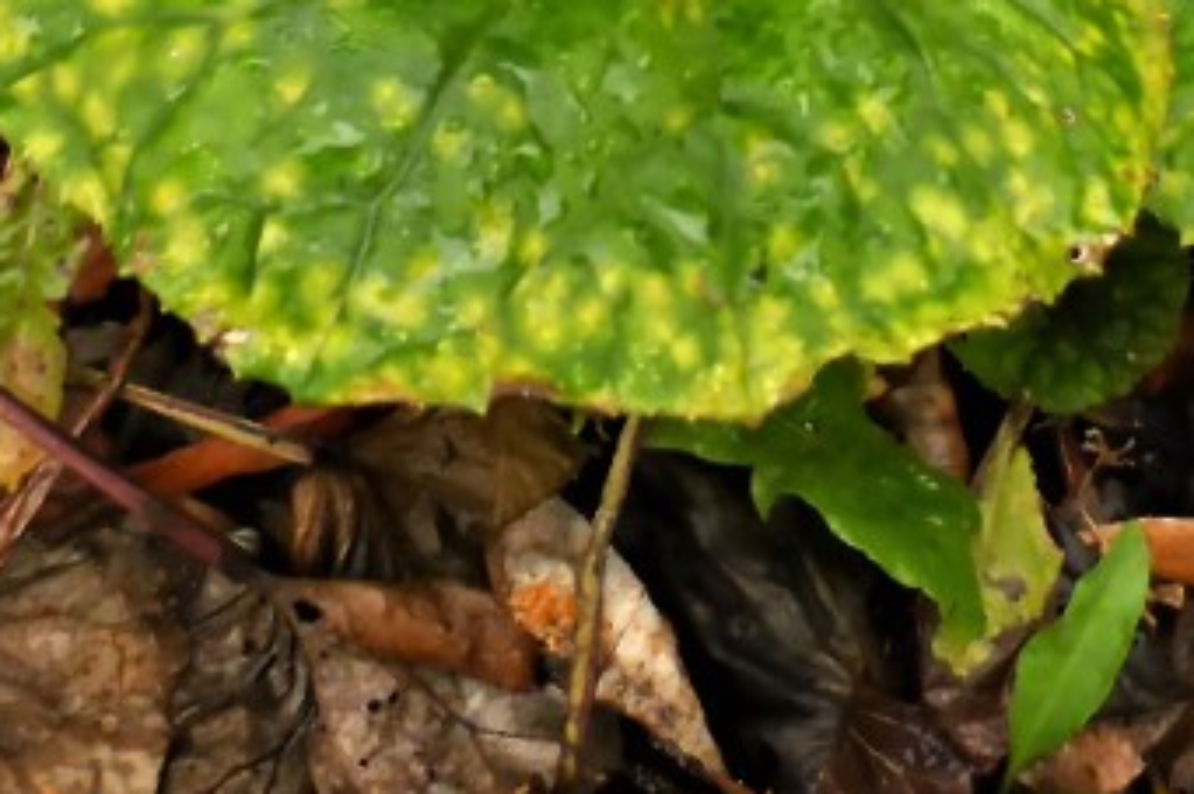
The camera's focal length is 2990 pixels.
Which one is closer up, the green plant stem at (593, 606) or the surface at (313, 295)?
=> the surface at (313, 295)
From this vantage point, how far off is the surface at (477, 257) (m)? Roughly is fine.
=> 0.36 metres
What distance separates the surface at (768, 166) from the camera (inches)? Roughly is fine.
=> 15 inches
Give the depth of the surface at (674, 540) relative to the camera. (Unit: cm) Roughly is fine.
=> 46 centimetres
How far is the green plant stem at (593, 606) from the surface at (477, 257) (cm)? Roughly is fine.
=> 10 centimetres
